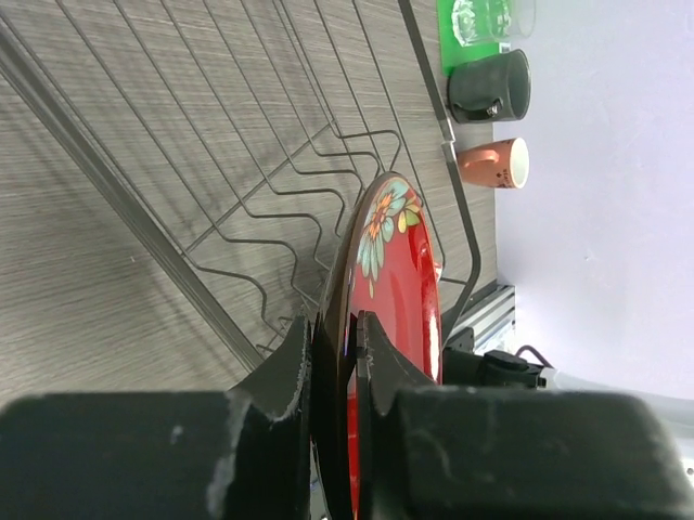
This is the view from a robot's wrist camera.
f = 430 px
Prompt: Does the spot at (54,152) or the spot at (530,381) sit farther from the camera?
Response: I think the spot at (530,381).

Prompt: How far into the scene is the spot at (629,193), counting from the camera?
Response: Around 67.7 centimetres.

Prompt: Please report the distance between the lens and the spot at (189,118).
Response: 30.1 centimetres, roughly.

